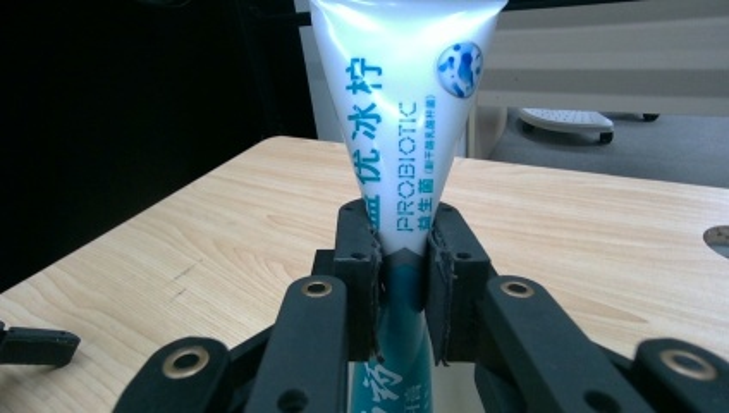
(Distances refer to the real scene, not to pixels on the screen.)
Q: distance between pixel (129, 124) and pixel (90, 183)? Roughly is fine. Approx. 217 millimetres.
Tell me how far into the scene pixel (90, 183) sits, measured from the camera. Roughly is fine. Approx. 1143 millimetres.
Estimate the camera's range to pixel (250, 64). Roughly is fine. Approx. 1348 millimetres.
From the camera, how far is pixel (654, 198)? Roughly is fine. Approx. 332 millimetres.
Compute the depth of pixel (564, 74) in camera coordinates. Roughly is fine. Approx. 1186 millimetres.
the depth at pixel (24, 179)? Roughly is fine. Approx. 1003 millimetres.
